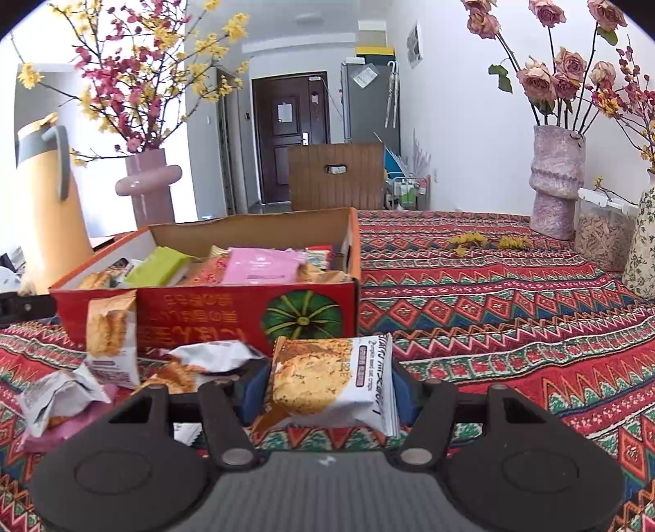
Can you tell me which is farther away, the surface at (x=412, y=173) or the surface at (x=153, y=427)?
Answer: The surface at (x=412, y=173)
The surface at (x=362, y=138) — depth?
Answer: 275cm
Can you see whether the surface at (x=195, y=163) or the surface at (x=162, y=211) is farther from the camera?
Answer: The surface at (x=195, y=163)
What distance separates the surface at (x=271, y=114) from the camera?
Answer: 404cm
Find the distance between the surface at (x=384, y=195) and the camera.
Answer: 117cm
